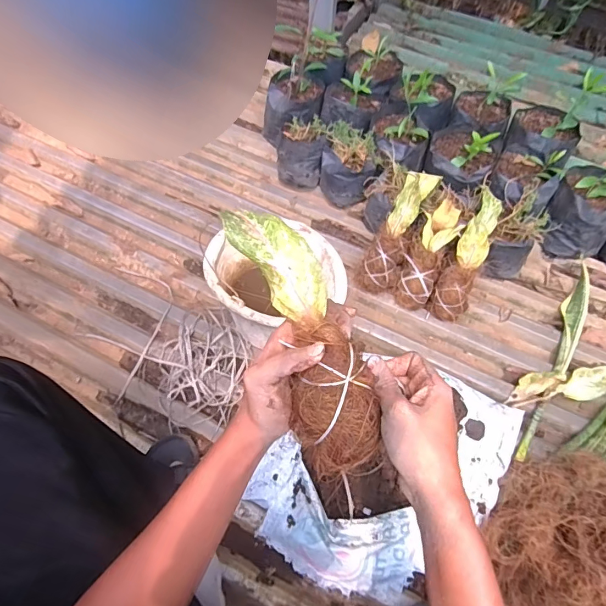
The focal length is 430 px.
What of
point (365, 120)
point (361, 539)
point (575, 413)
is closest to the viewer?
point (361, 539)

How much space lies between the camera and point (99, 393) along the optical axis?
0.83 metres

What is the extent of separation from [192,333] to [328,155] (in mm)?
516

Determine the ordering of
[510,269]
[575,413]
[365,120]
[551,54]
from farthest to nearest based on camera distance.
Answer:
[551,54]
[365,120]
[510,269]
[575,413]

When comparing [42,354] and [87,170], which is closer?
[42,354]

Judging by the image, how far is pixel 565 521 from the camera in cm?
63.7

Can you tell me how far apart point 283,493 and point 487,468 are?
328 millimetres

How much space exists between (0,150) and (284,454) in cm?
107.7

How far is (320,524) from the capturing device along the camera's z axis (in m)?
0.65

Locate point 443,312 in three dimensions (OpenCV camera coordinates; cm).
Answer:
(28.8, 2.0, 88.5)

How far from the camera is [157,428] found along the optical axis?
31.24 inches

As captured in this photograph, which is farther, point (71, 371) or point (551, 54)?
point (551, 54)

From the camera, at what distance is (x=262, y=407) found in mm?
368

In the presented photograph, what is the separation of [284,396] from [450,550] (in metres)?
0.17

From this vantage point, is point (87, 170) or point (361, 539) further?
point (87, 170)

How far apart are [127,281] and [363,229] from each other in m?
0.55

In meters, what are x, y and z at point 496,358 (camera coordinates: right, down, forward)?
(0.395, 0.113, 0.881)

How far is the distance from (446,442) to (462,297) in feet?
1.87

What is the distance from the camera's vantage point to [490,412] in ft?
2.42

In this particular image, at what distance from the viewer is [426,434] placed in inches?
13.55

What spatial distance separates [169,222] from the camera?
104.6 cm

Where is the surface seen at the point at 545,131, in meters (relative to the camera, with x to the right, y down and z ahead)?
(0.557, -0.395, 0.992)

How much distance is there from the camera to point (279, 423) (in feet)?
1.28
